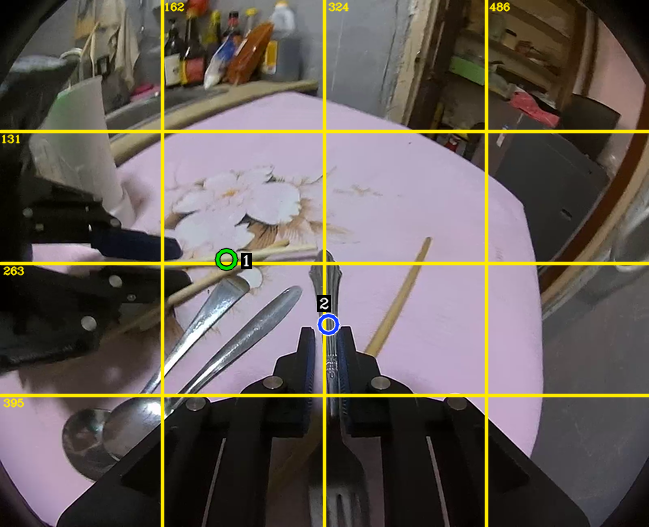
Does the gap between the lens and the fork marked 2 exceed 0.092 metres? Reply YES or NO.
YES.
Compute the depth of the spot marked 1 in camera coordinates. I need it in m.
0.150 metres.
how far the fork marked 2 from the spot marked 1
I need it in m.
0.075 metres.
